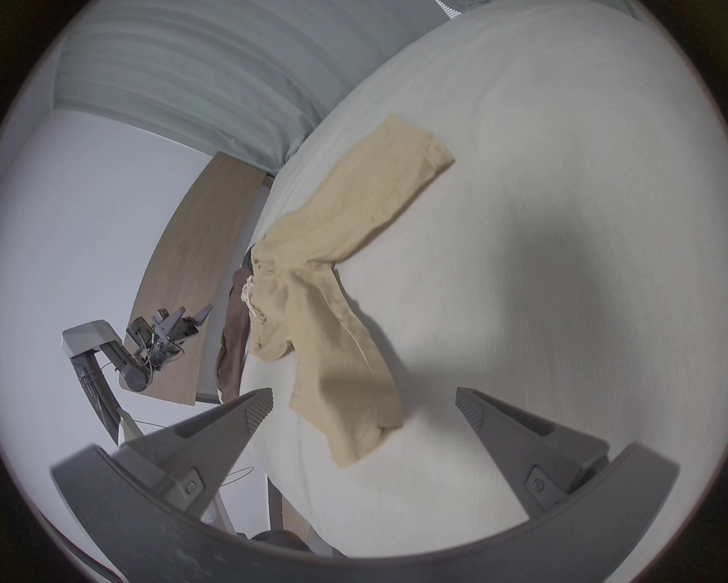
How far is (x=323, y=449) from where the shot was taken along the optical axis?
175mm

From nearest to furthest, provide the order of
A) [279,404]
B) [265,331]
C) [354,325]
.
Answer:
[354,325], [279,404], [265,331]

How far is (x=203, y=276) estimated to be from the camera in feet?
2.713

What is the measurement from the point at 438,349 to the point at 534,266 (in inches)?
3.19

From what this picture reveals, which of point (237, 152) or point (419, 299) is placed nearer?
point (419, 299)

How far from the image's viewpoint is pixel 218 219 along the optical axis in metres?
0.931

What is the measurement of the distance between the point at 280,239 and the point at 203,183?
3.510 feet

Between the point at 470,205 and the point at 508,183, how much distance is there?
0.111 ft

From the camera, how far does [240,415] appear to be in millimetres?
62

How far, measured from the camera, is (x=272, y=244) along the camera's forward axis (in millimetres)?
405

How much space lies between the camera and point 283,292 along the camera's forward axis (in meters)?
0.263

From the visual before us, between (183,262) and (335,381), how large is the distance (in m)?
1.116

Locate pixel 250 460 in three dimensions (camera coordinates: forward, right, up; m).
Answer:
(0.304, -0.243, -0.362)

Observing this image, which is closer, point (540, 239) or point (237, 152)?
point (540, 239)

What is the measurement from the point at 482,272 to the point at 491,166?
9.2cm

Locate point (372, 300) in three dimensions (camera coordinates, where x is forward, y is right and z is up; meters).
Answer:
(0.190, 0.009, -0.008)

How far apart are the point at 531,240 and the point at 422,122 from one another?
23.0 centimetres

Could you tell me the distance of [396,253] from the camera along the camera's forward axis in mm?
183

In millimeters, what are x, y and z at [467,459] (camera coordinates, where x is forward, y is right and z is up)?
(86, 62, -99)

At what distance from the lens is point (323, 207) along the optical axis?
0.329 m

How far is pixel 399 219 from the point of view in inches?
7.57

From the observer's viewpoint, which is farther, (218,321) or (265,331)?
(218,321)

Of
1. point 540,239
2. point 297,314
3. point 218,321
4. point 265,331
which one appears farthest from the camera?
point 218,321
